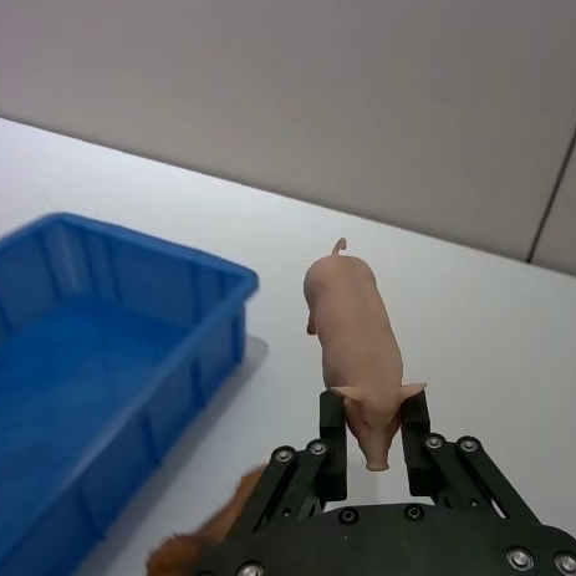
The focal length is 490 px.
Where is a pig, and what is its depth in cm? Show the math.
Location: (348, 317)
Endpoints: (323, 372), (394, 339)
Span in pixels = √((394 - 323)² + (372 - 339)²) = 78 px
True span ≈ 2.8 cm
Distance = focal length × true span / span in pixels = 490 × 2.8 / 78 = 17.6 cm
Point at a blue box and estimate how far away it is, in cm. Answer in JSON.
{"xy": [105, 330], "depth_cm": 37.4}
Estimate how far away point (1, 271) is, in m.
0.336
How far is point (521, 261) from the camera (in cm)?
54.6
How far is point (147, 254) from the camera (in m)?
0.361
